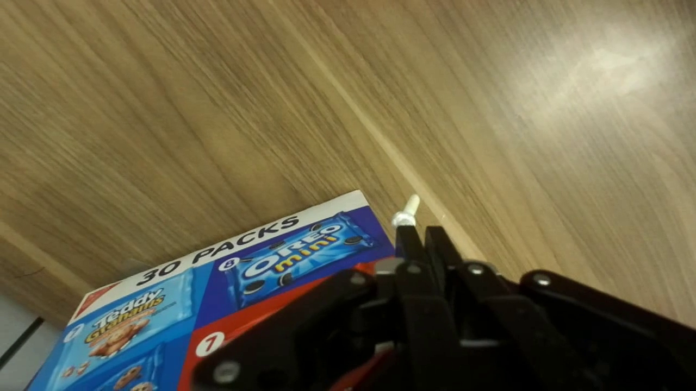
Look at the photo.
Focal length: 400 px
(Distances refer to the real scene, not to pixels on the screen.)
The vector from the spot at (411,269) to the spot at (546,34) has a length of 0.254 m.
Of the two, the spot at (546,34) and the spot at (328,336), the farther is the spot at (546,34).
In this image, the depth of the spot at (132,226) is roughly 0.320 m.
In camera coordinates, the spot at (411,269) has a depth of 0.127 m.
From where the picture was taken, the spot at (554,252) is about 0.369 m away.
